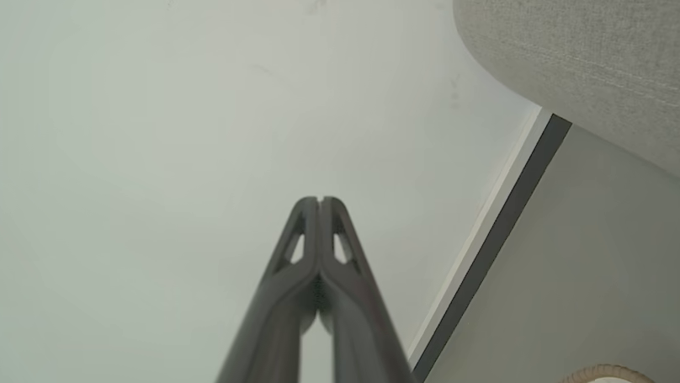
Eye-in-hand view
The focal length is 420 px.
camera distance the surface at (429,238) minus the surface at (630,43) (cm): 50
measured depth of the surface at (47,336) (cm): 68
the surface at (34,317) depth estimate (cm): 66
camera depth of the surface at (418,183) (cm): 66
the surface at (251,148) depth (from camera) (cm): 59
distance camera to the surface at (414,200) (cm): 67
real distance the surface at (429,238) to the surface at (414,200) (cm): 8
